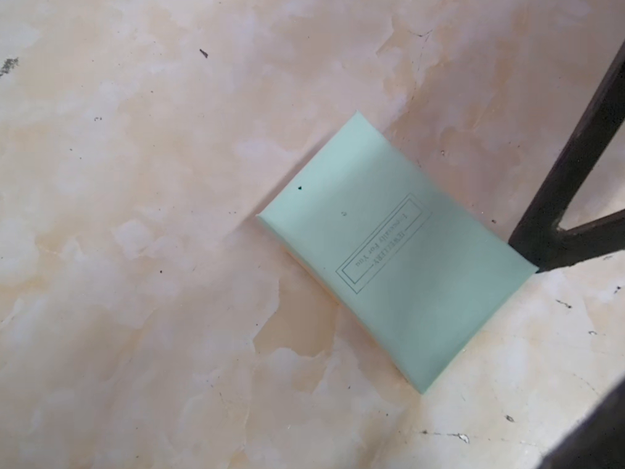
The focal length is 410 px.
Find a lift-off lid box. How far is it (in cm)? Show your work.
Location: (400, 257)
Edges: (302, 167), (478, 330)
Size in the image = sqrt((478 - 302)**2 + (330 - 167)**2) = 240 px
True size ~ 7.6 cm
Distance from the camera = focal length * true size / size in the image = 410 * 7.6 / 240 = 13.0 cm
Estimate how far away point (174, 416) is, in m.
0.15
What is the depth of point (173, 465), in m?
0.15
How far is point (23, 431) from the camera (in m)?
0.15
